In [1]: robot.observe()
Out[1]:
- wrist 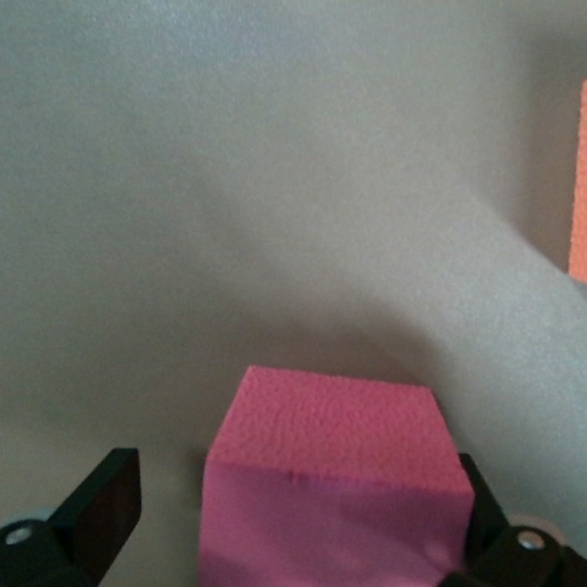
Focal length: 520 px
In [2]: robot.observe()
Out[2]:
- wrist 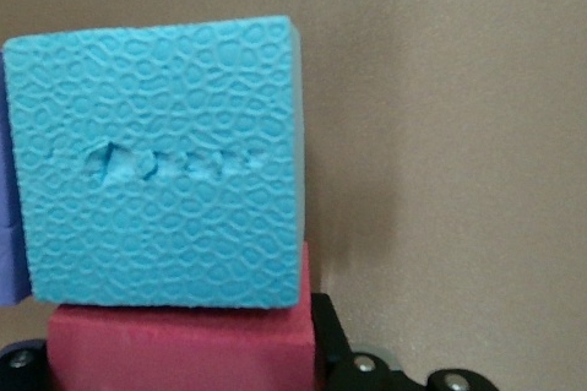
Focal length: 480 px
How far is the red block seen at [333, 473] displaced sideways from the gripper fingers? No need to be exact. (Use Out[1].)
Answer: Right 12 mm
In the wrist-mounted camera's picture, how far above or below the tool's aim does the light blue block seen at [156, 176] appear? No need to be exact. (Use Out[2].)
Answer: Up 62 mm
